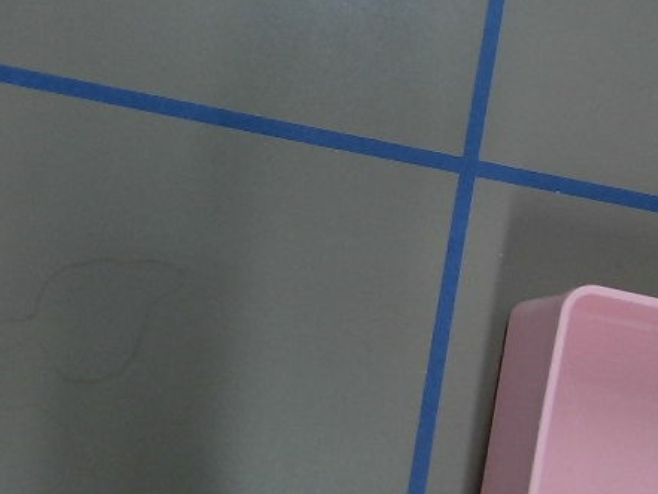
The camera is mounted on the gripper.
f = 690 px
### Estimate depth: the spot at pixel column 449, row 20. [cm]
About 41.7 centimetres.

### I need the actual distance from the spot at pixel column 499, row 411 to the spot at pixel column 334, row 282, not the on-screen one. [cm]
About 11.8 centimetres.

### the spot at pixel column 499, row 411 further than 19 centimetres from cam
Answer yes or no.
Yes.

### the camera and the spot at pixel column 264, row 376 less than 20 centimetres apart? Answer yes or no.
No.

